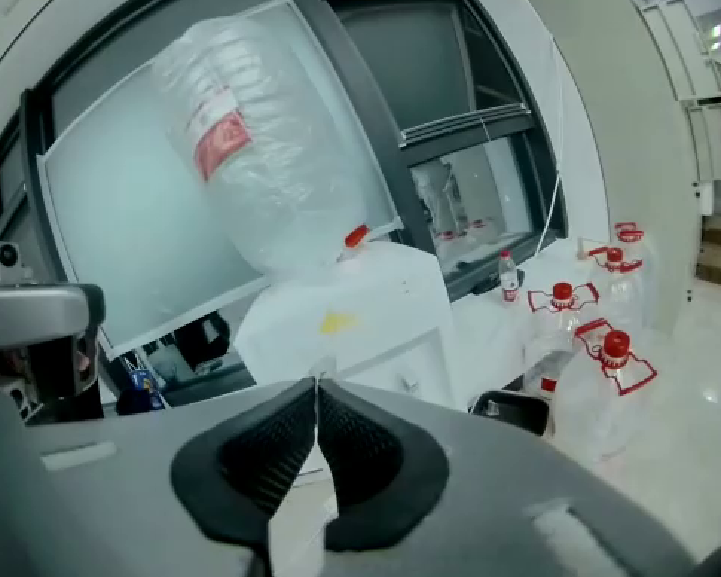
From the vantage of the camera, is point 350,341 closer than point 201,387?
Yes

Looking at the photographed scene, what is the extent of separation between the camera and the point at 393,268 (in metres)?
0.291

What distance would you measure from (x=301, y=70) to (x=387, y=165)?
21.56 inches

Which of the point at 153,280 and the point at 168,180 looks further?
the point at 153,280

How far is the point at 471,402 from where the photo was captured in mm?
732

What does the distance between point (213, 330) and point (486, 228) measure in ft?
6.662

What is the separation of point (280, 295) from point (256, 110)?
0.856 feet

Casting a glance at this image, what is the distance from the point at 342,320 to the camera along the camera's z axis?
279 mm

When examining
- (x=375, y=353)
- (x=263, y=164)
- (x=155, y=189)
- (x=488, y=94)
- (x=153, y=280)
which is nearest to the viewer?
(x=263, y=164)

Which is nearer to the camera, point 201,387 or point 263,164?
point 263,164

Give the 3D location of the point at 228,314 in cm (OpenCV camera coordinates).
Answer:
(-70.6, 15.0, 107.4)

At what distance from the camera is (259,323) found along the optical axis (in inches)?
10.64

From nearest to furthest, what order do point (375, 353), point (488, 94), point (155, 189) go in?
point (375, 353) → point (155, 189) → point (488, 94)

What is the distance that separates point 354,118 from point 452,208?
2.909 ft

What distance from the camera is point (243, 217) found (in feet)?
0.895

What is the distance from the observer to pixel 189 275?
2.499 feet

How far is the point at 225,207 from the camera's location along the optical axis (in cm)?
27.5

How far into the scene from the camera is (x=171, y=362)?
37.64 inches

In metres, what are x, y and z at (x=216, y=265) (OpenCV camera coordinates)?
(-0.574, -0.089, 0.779)

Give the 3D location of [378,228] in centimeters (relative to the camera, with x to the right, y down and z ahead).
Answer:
(7.5, -24.1, 89.4)

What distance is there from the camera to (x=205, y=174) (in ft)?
0.831

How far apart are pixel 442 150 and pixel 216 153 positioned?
34.15 inches

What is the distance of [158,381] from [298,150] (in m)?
1.452
